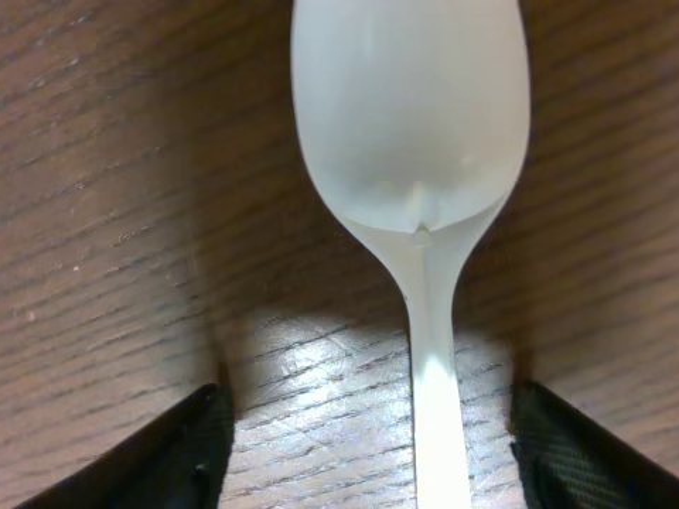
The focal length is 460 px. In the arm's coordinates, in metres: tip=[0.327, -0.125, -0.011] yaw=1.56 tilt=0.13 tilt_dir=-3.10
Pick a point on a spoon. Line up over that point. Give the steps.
Spoon: pixel (410, 65)
Spot straight below the gripper: (362, 417)
Offset right in the image ≈ 0.007 m
Offset up in the image ≈ 0.068 m
Image right, in the arm's axes = (cos(yaw), sin(yaw)) = (cos(1.56), sin(1.56)) = (0.011, 1.000)
Image up, in the arm's axes = (-sin(yaw), cos(yaw)) = (-1.000, 0.011)
Move = offset right × image right + offset up × image up = 0.007 × (0.011, 1.000) + 0.068 × (-1.000, 0.011) = (-0.068, 0.008) m
New position = tip + move = (0.327, -0.125) + (-0.068, 0.008) = (0.259, -0.117) m
Distance to move = √((-0.068)² + 0.008²) = 0.068 m
Lined up before the move (within 0.02 m)? 0.068 ≥ 0.02, so no
